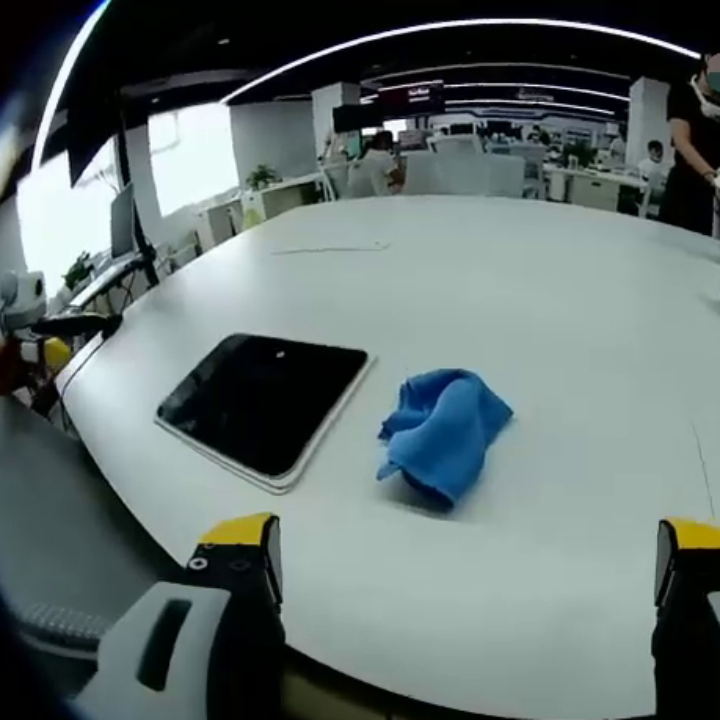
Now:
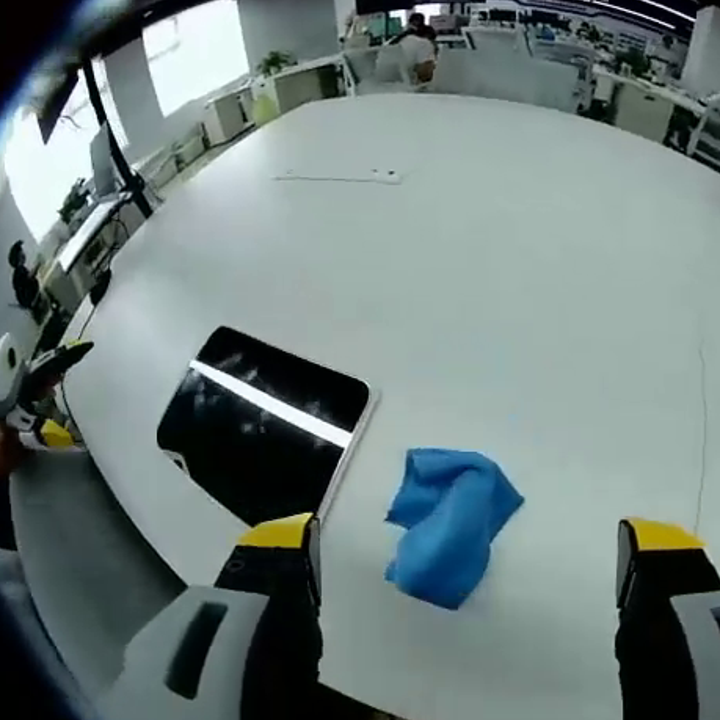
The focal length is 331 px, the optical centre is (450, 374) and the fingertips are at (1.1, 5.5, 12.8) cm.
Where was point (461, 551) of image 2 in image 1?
[453, 438]
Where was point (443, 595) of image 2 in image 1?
[435, 480]
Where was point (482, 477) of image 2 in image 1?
[467, 382]
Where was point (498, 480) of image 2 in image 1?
[483, 389]
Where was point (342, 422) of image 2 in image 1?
[340, 379]
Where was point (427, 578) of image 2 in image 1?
[418, 458]
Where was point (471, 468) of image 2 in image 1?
[457, 377]
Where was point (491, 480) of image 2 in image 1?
[476, 386]
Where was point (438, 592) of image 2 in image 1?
[430, 475]
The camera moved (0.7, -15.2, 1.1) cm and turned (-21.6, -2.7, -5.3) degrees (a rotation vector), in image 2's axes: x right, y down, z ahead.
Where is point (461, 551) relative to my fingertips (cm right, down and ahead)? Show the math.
In image 1: (453, 438)
Lens distortion: too large to triangulate
Depth: about 18.8 cm
Right of the camera: about 0.7 cm
Down from the camera: about 11.2 cm
From the fingertips = (right, down, depth) - fingertips = (0.7, 11.2, 18.8) - (1.1, 5.5, 12.8) = (-0.4, 5.7, 6.0) cm
Between the fingers? no
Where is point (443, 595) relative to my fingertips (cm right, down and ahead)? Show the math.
In image 1: (435, 480)
Lens distortion: too large to triangulate
Depth: about 17.6 cm
Right of the camera: about -0.5 cm
Down from the camera: about 14.0 cm
From the fingertips = (right, down, depth) - fingertips = (-0.5, 14.0, 17.6) - (1.1, 5.5, 12.8) = (-1.6, 8.5, 4.8) cm
Between the fingers? no
